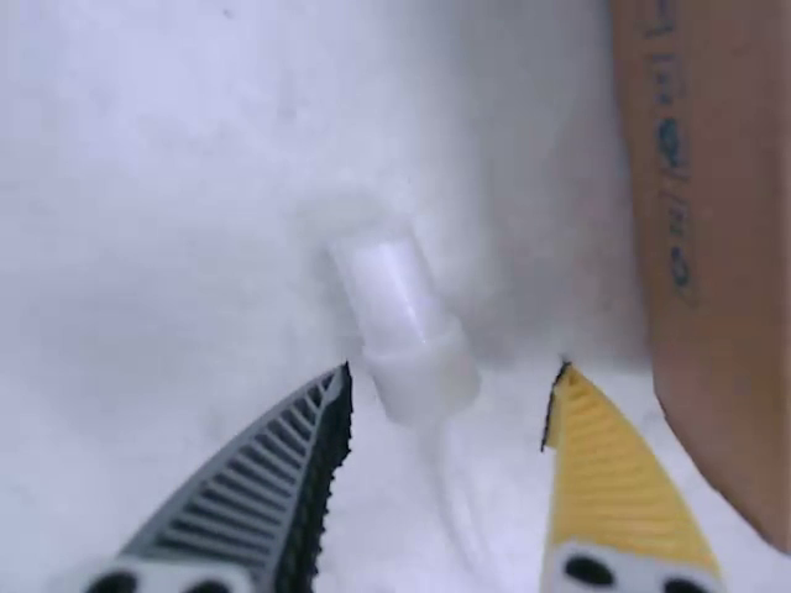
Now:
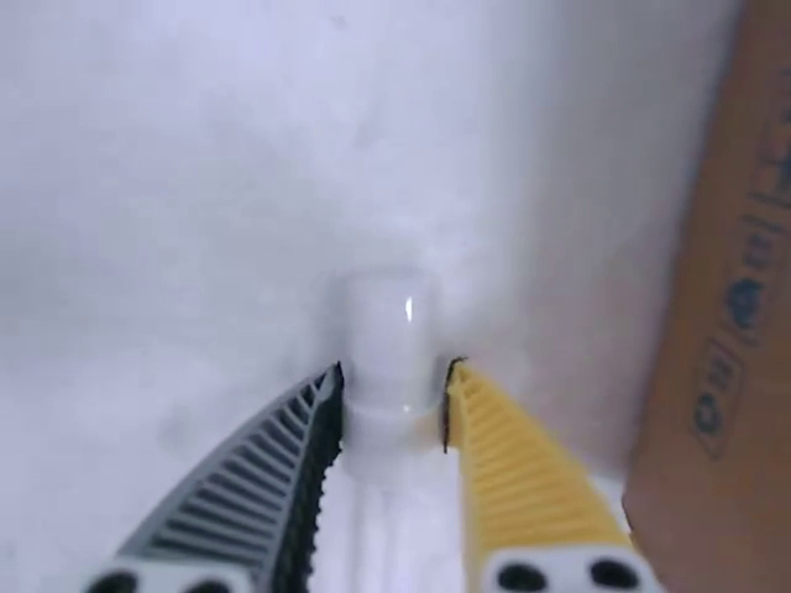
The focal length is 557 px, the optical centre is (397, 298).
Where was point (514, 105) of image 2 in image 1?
[410, 50]
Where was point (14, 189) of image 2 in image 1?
[30, 259]
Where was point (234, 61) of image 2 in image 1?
[164, 94]
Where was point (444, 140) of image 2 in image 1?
[360, 102]
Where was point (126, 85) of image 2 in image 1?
[89, 144]
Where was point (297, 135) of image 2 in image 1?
[236, 139]
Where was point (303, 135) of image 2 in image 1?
[241, 138]
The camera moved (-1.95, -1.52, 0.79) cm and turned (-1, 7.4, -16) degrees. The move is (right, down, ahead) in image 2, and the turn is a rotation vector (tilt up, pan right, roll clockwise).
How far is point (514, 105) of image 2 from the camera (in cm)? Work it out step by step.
Match in image 1: (410, 50)
Lens distortion: small
Without the rotation = (410, 50) rotated by (1, -7.4, 16) degrees = (408, 42)
Disparity in x = 408 - 514 = -106 px
Pixels from centre = 408 - 397 = 11 px
Depth = (focal length · move right - pixels from centre · move ahead) / disparity = (557 · (-1.95) - 11 · 0.79) / (-106) = (-1086.15 - 8.69) / (-106) = -1094.84 / (-106) = 10.3 cm
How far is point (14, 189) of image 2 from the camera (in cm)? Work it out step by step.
Match in image 1: (30, 259)
Lens distortion: small
Without the rotation = (30, 259) rotated by (1, -7.4, 16) degrees = (-54, 124)
Disparity in x = -54 - 14 = -68 px
Pixels from centre = -54 - 397 = -451 px
Depth = (focal length · move right - pixels from centre · move ahead) / disparity = (557 · (-1.95) - (-451) · 0.79) / (-68) = (-1086.15 - (-356.29)) / (-68) = -729.86 / (-68) = 10.7 cm
